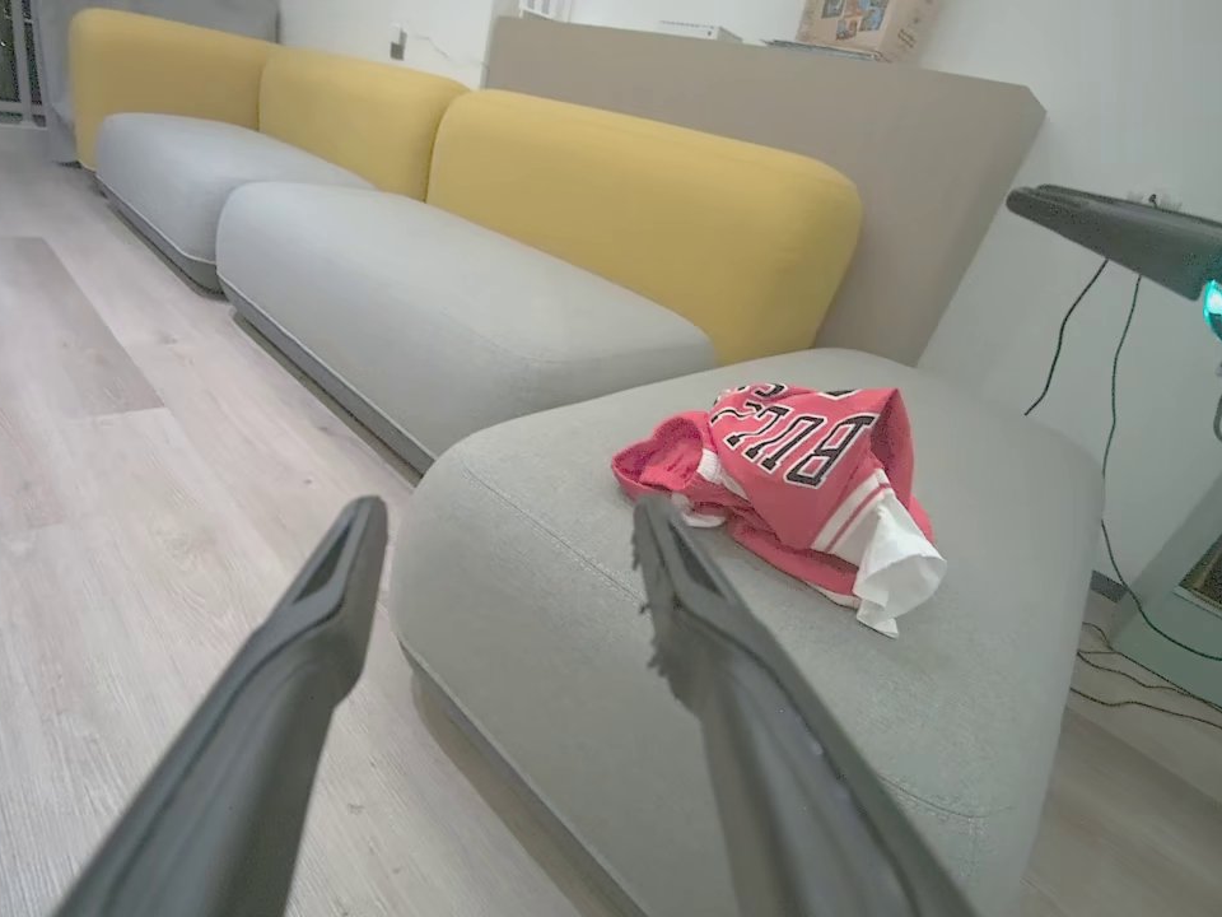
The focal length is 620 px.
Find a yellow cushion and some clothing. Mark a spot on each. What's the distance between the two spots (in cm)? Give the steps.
Yellow cushion: pixel (709, 218), depth ≈ 122.5 cm
Clothing: pixel (782, 466), depth ≈ 44.2 cm
Difference across the image ≈ 49.0 cm
Depth difference = 122.5 − 44.2 = 78.3 cm
Total distance = √(difference across the image² + depth difference²) = √(49.0² + 78.3²) = 92.4 cm
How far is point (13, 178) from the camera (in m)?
2.285
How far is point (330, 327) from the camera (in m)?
1.194
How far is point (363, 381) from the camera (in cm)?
112.8
